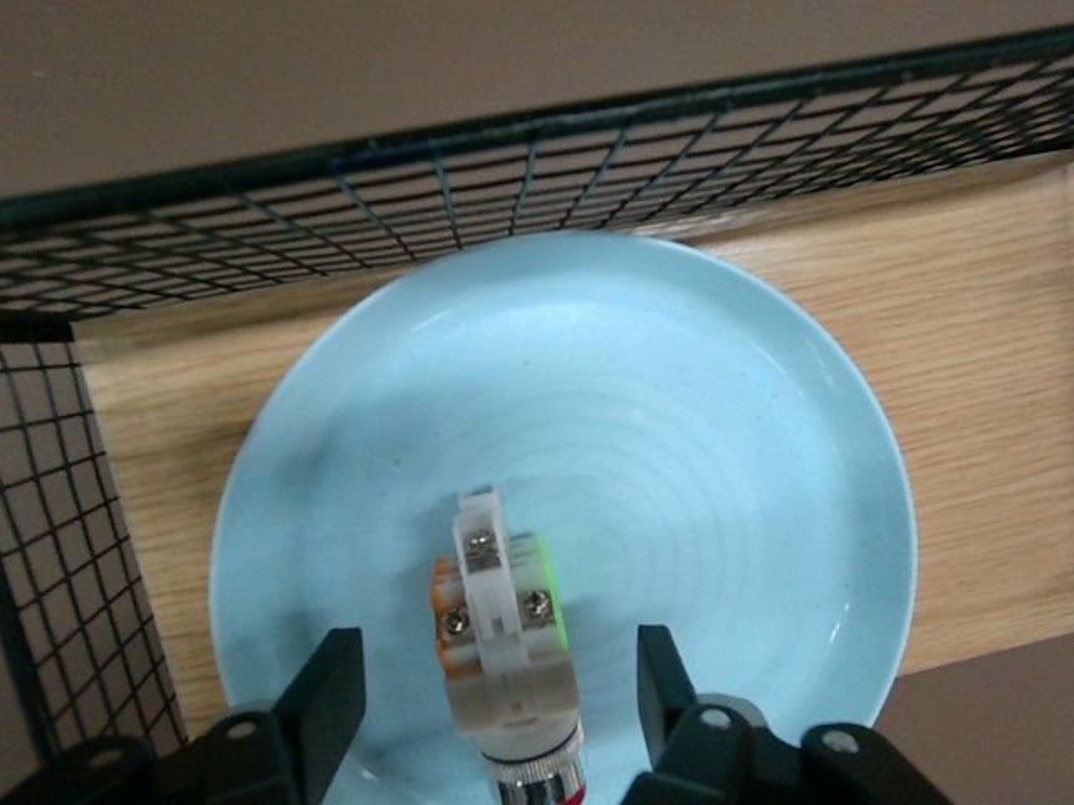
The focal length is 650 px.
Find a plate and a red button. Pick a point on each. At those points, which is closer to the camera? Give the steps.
Plate: pixel (673, 418), depth ≈ 18.2 cm
Red button: pixel (502, 629), depth ≈ 15.4 cm
Compare the depths: 15.4 < 18.2
Answer: red button
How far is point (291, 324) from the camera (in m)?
0.172
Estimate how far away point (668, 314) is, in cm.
17.4
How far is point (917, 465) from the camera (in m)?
0.199
